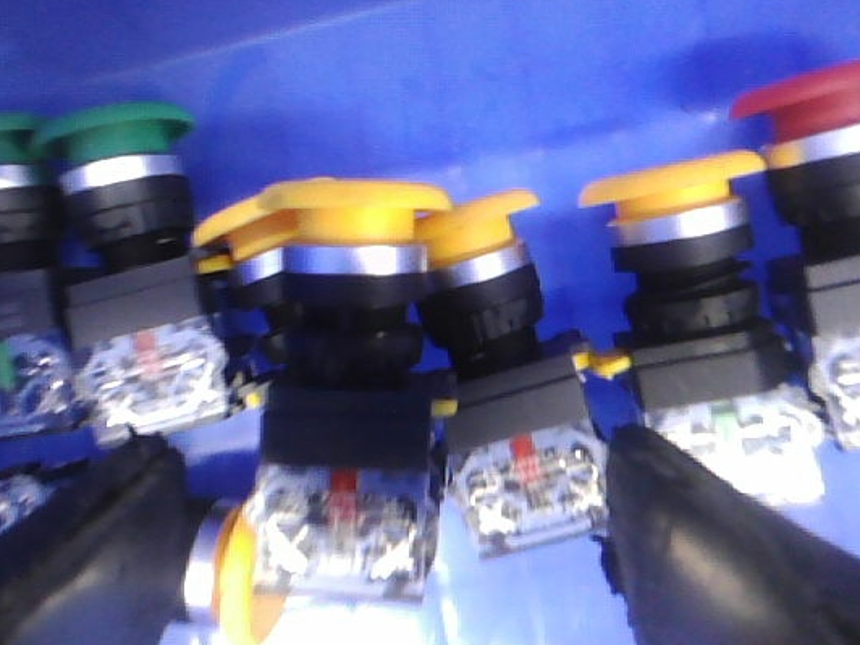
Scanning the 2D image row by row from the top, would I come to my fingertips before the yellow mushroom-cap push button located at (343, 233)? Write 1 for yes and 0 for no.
0
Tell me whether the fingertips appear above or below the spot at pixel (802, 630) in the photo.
Above
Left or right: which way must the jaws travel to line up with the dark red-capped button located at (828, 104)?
Right
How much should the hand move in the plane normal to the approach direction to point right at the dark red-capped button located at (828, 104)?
Right by 9.0 cm, then up by 5.3 cm
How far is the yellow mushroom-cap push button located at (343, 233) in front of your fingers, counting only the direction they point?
4.5 cm
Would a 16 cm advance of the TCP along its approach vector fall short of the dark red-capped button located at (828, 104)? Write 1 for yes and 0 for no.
0
